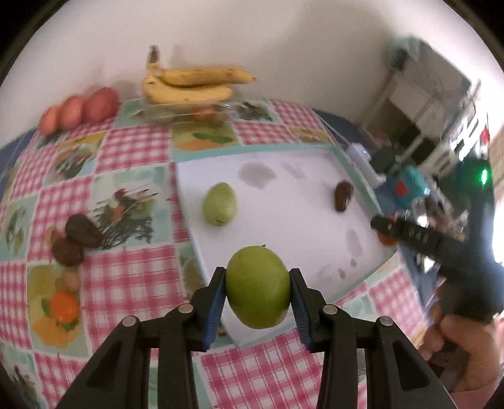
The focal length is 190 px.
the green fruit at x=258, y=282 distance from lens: 9.3 cm
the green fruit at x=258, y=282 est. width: 3.5 cm
